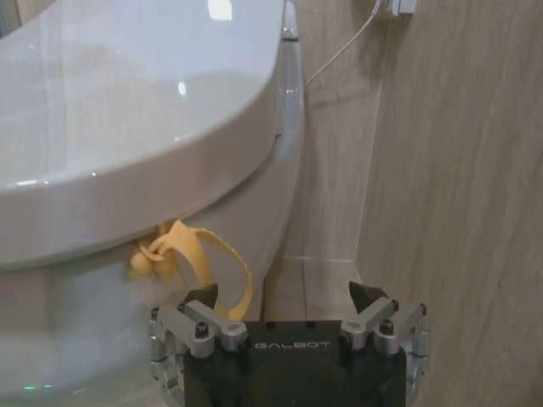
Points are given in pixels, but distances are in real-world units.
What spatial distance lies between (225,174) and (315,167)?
58.4 cm

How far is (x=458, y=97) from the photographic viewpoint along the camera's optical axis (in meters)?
0.41

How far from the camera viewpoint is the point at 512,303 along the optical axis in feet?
0.95

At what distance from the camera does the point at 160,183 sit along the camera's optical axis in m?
0.18

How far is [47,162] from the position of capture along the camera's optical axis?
0.531 ft

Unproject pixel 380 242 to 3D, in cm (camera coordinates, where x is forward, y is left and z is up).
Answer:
(65.6, -26.3, -6.2)

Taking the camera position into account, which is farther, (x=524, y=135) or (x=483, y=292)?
(x=483, y=292)

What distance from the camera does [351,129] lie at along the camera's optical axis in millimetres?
749

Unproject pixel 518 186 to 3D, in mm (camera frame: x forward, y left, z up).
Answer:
(291, -270, 18)

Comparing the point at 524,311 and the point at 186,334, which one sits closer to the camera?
the point at 186,334

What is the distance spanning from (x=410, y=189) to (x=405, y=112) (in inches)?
5.29

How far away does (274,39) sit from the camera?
35.0 cm

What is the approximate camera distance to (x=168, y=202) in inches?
7.39

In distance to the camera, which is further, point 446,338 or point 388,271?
point 388,271

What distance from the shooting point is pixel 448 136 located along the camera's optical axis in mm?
425

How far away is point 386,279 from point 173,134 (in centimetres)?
55.2

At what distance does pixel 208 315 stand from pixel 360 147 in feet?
2.30
